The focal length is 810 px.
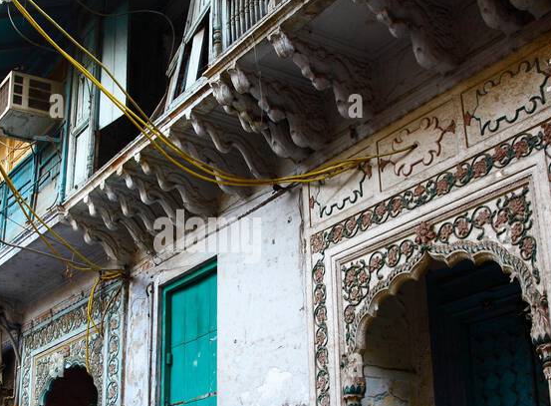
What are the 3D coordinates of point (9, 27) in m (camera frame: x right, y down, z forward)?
(-3.86, -2.53, 11.75)

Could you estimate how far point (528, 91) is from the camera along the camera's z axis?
585cm

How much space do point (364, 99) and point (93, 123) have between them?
14.6ft

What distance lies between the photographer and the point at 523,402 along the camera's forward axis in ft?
22.4

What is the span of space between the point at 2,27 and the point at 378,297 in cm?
782

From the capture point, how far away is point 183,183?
878 centimetres

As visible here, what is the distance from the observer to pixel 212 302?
28.9ft

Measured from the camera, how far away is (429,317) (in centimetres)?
727

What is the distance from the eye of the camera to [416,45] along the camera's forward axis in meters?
6.39

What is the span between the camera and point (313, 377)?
684 cm

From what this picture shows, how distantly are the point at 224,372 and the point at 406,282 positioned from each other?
7.85ft

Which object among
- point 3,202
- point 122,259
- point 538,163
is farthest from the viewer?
point 3,202

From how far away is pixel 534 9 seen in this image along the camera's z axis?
5764 mm

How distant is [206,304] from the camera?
29.2ft

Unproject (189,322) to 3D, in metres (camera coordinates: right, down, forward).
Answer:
(-0.98, 1.36, 9.09)

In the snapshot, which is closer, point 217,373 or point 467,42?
point 467,42

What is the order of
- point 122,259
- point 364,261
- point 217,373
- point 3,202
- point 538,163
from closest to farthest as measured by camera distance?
point 538,163 → point 364,261 → point 217,373 → point 122,259 → point 3,202

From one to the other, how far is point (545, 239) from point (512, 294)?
176 cm

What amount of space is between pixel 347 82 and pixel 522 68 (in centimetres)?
163

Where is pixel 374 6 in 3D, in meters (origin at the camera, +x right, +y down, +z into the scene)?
(0.71, -1.43, 6.24)

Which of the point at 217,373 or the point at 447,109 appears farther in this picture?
the point at 217,373

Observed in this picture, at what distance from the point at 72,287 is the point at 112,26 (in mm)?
3660

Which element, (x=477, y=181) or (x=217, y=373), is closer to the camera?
(x=477, y=181)
